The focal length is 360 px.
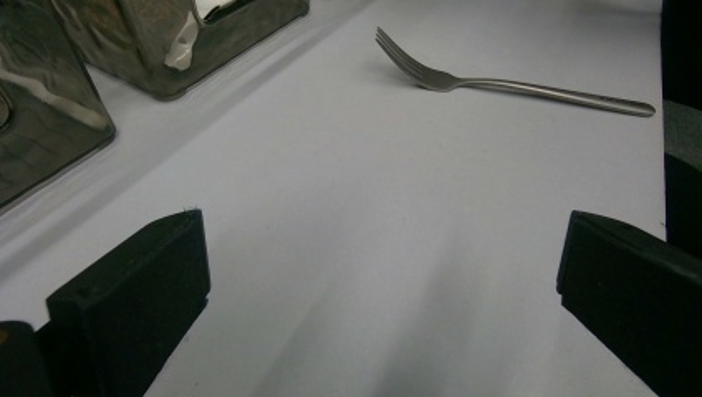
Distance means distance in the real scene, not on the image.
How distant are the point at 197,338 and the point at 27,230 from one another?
0.091m

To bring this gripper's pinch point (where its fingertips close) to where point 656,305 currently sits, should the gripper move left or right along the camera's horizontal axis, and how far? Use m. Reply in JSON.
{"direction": "right", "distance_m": 0.043}

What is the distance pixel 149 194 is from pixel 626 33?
1.286 feet

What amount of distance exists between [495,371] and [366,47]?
222mm

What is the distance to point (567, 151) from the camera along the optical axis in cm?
21.0

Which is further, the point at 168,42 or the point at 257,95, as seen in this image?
the point at 257,95

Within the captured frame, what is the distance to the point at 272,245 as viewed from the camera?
0.511 feet

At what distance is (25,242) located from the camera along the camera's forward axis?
0.481ft

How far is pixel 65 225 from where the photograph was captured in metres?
0.153

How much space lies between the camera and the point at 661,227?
18.0 centimetres

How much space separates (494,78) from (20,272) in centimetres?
27.1

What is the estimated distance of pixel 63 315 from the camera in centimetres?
5.4

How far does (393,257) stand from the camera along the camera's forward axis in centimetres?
15.7

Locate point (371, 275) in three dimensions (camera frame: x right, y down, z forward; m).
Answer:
(0.009, 0.032, 0.151)

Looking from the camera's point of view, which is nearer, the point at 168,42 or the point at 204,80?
the point at 168,42

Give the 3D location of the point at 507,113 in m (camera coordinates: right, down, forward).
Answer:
(0.099, -0.055, 0.228)

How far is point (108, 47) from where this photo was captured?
19.4 centimetres

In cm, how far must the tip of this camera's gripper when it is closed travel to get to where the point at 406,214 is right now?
6.1

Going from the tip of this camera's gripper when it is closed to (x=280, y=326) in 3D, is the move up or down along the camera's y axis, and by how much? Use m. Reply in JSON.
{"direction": "down", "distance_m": 0.041}

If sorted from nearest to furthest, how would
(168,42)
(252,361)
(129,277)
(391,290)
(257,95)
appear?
(129,277), (252,361), (391,290), (168,42), (257,95)

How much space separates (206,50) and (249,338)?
16.6cm

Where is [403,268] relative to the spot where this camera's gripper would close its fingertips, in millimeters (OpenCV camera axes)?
(13, 23, 41)

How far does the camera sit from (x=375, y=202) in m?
0.175

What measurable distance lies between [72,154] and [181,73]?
7.0cm

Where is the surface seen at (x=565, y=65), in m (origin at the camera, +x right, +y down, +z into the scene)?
(0.162, -0.101, 0.270)

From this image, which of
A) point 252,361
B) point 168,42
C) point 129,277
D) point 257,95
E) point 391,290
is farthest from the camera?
point 257,95

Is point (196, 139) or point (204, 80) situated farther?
point (204, 80)
